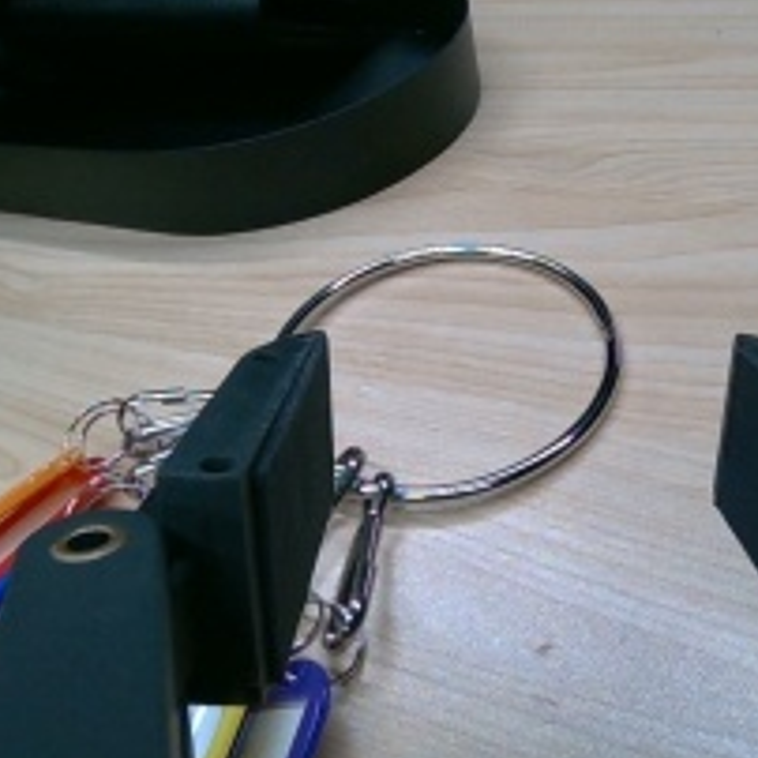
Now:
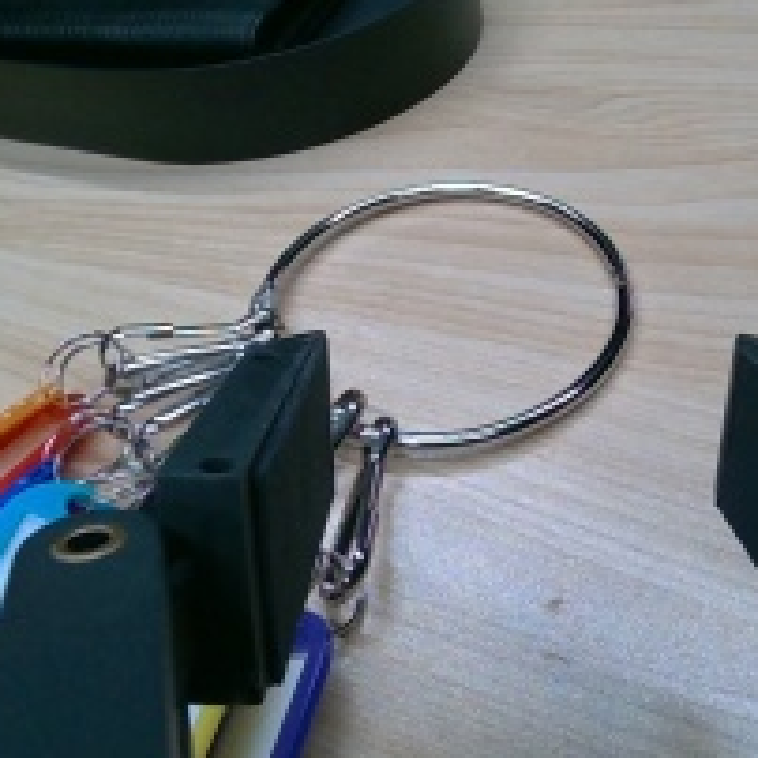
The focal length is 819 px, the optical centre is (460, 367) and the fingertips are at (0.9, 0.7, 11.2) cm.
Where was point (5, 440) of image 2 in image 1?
[30, 504]
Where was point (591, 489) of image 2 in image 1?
[579, 537]
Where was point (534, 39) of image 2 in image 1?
[529, 103]
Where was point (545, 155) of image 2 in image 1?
[539, 215]
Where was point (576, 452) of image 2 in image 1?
[566, 501]
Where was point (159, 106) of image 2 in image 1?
[177, 183]
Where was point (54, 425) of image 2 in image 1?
[76, 489]
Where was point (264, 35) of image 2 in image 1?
[277, 111]
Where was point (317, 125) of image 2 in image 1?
[324, 193]
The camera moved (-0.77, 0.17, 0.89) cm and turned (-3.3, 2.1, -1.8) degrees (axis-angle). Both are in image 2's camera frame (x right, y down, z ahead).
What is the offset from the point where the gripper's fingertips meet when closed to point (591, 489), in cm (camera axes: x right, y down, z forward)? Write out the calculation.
Match in image 1: (579, 537)
Lens distortion: small
Without the rotation = (579, 537) rotated by (3.3, -2.1, 1.8) degrees = (543, 491)
Shift in x = 543 - 591 = -48 px
Pixels from centre = 543 - 460 = 83 px
Depth = (focal length × move right - pixels from centre × move ahead) / shift = (819 × (-0.77) - 83 × 0.89) / (-48) = (-630.63 - 73.87) / (-48) = -704.5 / (-48) = 14.7 cm
Right of the camera = (x - centre x) × depth / focal length = (591 - 460) × 14.7 / 819 = 2.4 cm
Down from the camera = (y - centre y) × depth / focal length = (489 - 367) × 14.7 / 819 = 2.2 cm
From the fingertips = (right, down, depth) - fingertips = (2.4, 2.2, 14.7) - (0.9, 0.7, 11.2) = (1.5, 1.5, 3.5) cm
Between the fingers? no
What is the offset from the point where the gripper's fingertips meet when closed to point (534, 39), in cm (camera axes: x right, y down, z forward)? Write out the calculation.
Match in image 1: (529, 103)
Lens distortion: small
Without the rotation = (529, 103) rotated by (3.3, -2.1, 1.8) degrees = (509, 53)
Shift in x = 509 - 534 = -25 px
Pixels from centre = 509 - 460 = 49 px
Depth = (focal length × move right - pixels from centre × move ahead) / shift = (819 × (-0.77) - 49 × 0.89) / (-25) = (-630.63 - 43.61) / (-25) = -674.24 / (-25) = 27.0 cm
Right of the camera = (x - centre x) × depth / focal length = (534 - 460) × 27.0 / 819 = 2.4 cm
Down from the camera = (y - centre y) × depth / focal length = (39 - 367) × 27.0 / 819 = -10.8 cm
From the fingertips = (right, down, depth) - fingertips = (2.4, -10.8, 27.0) - (0.9, 0.7, 11.2) = (1.5, -11.5, 15.8) cm
Between the fingers? no
